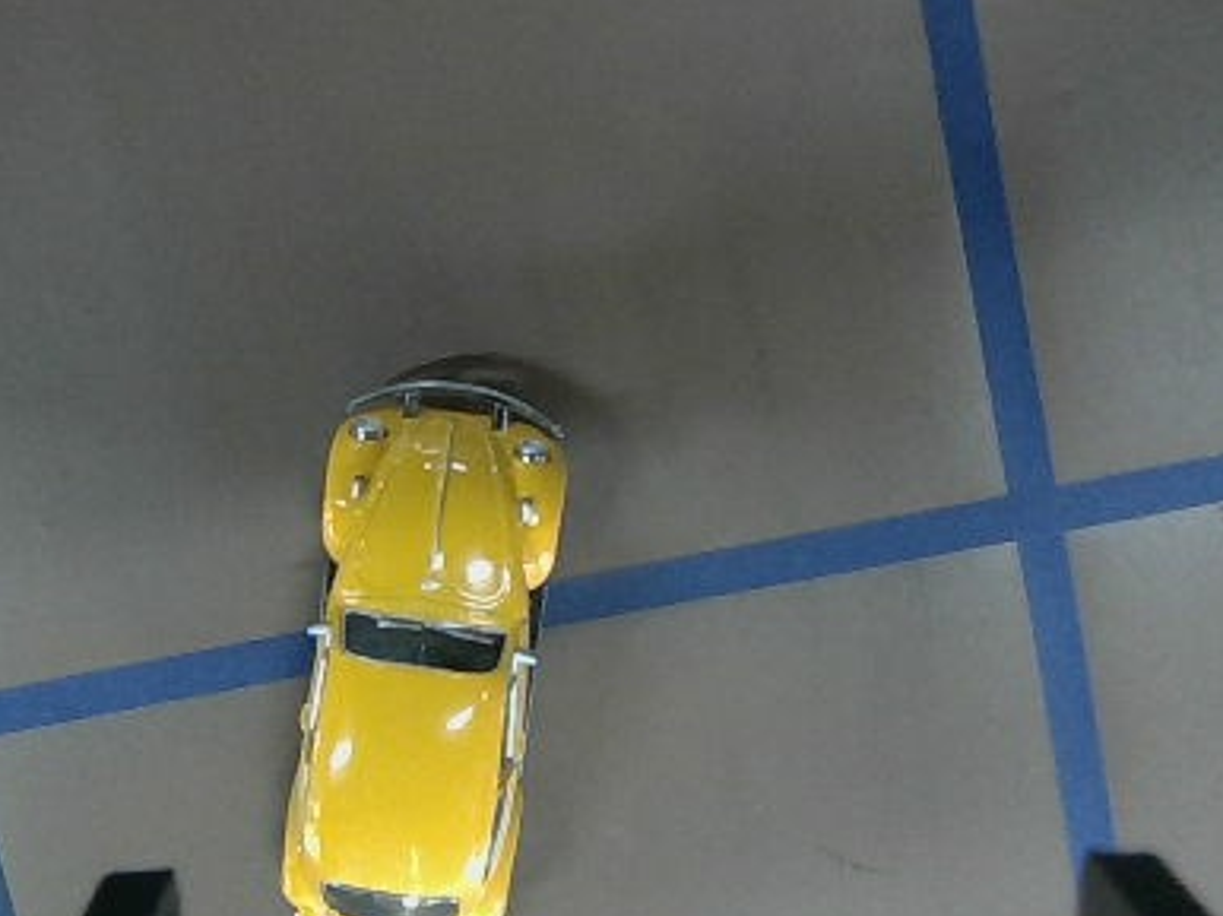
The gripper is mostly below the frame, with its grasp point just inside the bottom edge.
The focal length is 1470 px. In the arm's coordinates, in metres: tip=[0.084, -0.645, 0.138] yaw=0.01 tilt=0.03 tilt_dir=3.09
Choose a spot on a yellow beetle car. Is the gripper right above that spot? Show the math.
Yellow beetle car: pixel (445, 492)
Where the gripper would land: (593, 572)
Gap right in the image ≈ -0.029 m
Gap up in the image ≈ 0.022 m
Image right, in the arm's axes = (cos(yaw), sin(yaw)) = (cos(0.01), sin(0.01)) = (1.000, 0.010)
Image up, in the arm's axes = (-sin(yaw), cos(yaw)) = (-0.010, 1.000)
Move = gap right × image right + gap up × image up = -0.029 × (1.000, 0.010) + 0.022 × (-0.010, 1.000) = (-0.029, 0.022) m
Target = tip + move = (0.084, -0.645) + (-0.029, 0.022) = (0.055, -0.623) m
Length of the move = √((-0.029)² + 0.022²) = 0.036 m
Lined up (within 0.02 m)? 0.036 ≥ 0.02, so no
